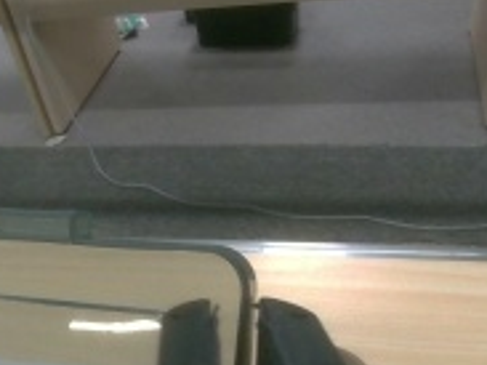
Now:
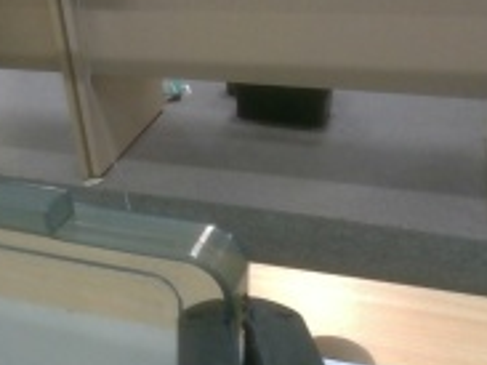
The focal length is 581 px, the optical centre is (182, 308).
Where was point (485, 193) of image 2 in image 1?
[475, 93]
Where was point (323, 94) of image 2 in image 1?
[289, 7]
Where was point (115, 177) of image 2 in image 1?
[78, 131]
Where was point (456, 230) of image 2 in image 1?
[447, 140]
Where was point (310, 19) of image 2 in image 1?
out of view
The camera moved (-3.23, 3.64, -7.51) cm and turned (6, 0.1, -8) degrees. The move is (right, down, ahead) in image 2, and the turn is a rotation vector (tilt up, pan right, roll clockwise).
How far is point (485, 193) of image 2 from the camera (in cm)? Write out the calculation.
Same point in image 1: (475, 93)
Lens distortion: small
Corrected for the turn = (475, 93) rotated by (-6, -0.1, 8) degrees = (487, 201)
Disparity in y = 201 - 193 = 8 px, too small to triangulate
Estimated depth ≈ 158.9 cm
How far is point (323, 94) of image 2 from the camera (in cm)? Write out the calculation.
Same point in image 1: (289, 7)
Lens distortion: small
Corrected for the turn = (289, 7) rotated by (-6, -0.1, 8) degrees = (318, 97)
Disparity in x = 318 - 323 = -5 px, too small to triangulate
Estimated depth ≈ 193.4 cm
